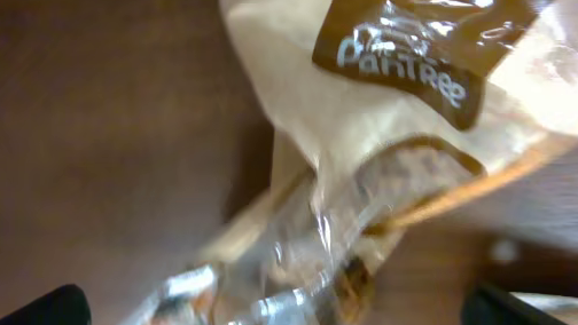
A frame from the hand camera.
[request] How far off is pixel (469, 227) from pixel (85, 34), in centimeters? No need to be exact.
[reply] 21
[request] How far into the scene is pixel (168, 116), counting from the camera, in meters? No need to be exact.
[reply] 0.19
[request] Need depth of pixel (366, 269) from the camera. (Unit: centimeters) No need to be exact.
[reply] 18
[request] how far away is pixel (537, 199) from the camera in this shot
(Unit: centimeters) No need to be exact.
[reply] 18
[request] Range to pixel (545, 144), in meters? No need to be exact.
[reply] 0.15
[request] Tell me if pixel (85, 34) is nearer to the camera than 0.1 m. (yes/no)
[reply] no
